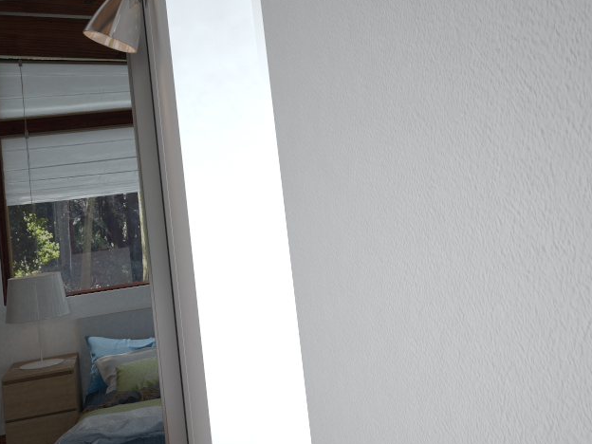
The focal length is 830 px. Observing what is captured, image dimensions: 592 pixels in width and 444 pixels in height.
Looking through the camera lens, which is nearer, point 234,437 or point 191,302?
point 234,437

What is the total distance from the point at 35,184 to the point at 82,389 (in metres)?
1.49

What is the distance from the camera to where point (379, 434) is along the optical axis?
1.42 feet

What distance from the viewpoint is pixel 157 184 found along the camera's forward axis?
225 cm

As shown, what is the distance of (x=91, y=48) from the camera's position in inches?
247

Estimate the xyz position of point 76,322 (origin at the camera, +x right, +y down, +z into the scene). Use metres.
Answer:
(-1.55, 0.69, 6.13)

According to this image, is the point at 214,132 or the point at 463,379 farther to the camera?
the point at 214,132

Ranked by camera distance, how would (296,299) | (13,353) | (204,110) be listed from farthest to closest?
(13,353), (204,110), (296,299)

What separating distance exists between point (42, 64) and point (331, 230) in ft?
20.0

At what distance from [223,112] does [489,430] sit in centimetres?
126

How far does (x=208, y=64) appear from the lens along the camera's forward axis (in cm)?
150

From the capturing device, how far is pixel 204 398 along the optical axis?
5.19 feet

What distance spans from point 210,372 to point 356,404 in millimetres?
1067

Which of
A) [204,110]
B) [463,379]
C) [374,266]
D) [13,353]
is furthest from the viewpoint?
[13,353]

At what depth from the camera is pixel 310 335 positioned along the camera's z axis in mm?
570

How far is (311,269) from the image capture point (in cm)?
54

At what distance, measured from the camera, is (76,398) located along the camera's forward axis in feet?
18.1

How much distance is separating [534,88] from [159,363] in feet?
7.05

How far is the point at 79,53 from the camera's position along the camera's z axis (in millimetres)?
6269

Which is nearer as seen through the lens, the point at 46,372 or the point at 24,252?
the point at 46,372

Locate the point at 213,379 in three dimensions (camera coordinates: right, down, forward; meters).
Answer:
(-0.14, 0.27, 1.51)

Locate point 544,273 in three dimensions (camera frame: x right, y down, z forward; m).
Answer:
(0.07, 0.01, 0.24)

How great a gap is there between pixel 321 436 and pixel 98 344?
18.3ft
